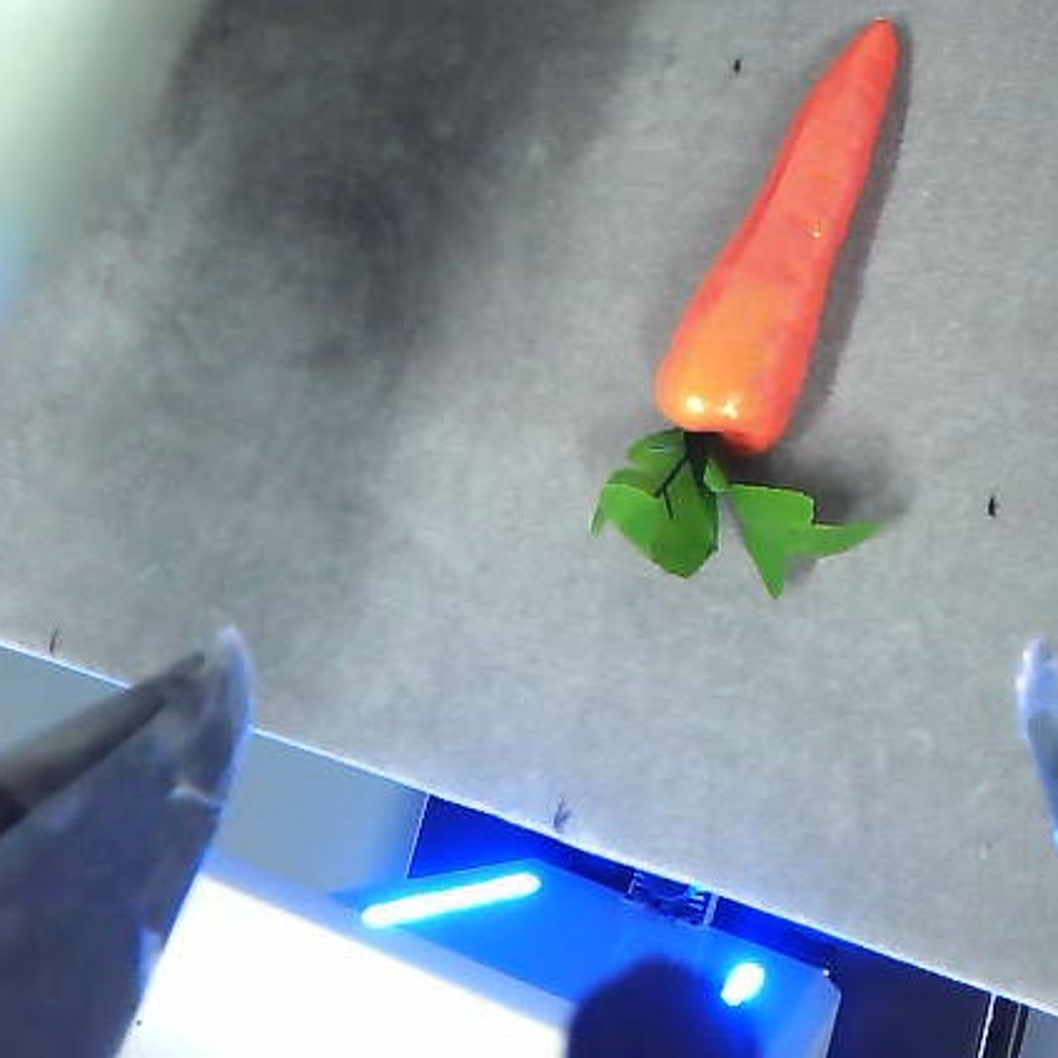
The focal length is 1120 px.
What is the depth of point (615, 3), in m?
0.39
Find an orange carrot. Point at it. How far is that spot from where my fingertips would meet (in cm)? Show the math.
Where the fingertips would meet: pixel (642, 673), depth ~ 13.4 cm
Orange carrot: pixel (732, 373), depth ~ 32.3 cm
Forward = object depth - fingertip depth = 32.3 - 13.4 = 18.9 cm
Right of the fingertips ~ 2.6 cm
Down from the fingertips ~ -5.0 cm
Straight-line distance = sqrt(forward**2 + right**2 + down**2) = sqrt(18.9**2 + 2.6**2 + (-5.0)**2) = 19.7 cm
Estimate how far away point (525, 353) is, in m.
0.39
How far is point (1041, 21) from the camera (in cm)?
34.2
